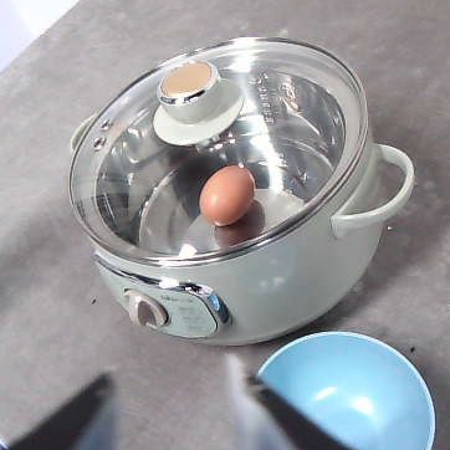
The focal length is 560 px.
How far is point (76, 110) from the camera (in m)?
0.787
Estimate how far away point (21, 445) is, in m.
0.091
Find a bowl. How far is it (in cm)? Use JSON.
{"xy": [346, 402], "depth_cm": 41.5}
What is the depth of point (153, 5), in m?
0.888
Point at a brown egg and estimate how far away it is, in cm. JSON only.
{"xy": [228, 193], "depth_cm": 47.1}
